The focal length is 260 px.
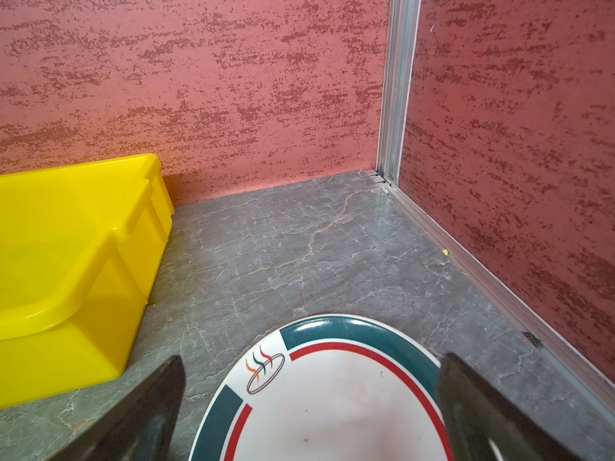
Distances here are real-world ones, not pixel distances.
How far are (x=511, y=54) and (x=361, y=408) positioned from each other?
1.122 feet

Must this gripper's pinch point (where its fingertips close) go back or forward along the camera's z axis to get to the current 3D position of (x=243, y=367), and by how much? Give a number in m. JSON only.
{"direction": "forward", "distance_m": 0.109}

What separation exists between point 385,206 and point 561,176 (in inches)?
7.34

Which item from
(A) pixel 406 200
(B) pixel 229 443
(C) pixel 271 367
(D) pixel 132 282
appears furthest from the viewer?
(A) pixel 406 200

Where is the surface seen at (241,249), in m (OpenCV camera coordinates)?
(-0.085, 0.022, 0.333)

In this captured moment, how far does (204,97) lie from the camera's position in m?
0.383

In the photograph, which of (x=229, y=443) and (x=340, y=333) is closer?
(x=229, y=443)

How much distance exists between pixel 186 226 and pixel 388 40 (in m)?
0.414

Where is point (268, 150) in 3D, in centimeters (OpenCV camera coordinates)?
(-7.0, -13.3, 45.2)

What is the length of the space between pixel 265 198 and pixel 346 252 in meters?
0.179

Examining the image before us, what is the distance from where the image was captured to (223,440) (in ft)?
0.571

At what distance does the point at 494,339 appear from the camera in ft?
0.725

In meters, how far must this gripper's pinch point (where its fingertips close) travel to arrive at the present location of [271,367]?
0.129

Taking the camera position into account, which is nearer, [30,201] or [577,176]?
[577,176]

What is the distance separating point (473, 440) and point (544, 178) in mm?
274

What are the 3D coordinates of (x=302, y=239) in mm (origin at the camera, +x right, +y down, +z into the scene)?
(-7, 11, 338)

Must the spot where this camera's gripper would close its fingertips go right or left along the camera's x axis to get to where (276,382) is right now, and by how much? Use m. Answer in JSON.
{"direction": "left", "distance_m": 0.023}

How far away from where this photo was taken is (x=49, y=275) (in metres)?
0.312

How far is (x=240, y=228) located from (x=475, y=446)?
32.9cm

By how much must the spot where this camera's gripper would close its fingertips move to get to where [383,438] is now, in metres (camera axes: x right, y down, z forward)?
(0.052, 0.083, 0.081)

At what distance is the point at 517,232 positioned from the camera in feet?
0.958

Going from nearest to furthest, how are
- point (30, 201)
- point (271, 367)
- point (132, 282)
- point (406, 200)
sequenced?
point (271, 367) → point (132, 282) → point (30, 201) → point (406, 200)

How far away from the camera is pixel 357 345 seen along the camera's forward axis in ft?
0.716

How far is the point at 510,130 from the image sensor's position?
27.6cm

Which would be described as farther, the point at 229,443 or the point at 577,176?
the point at 577,176

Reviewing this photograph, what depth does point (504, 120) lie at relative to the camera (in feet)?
0.922

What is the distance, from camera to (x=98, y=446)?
59 mm
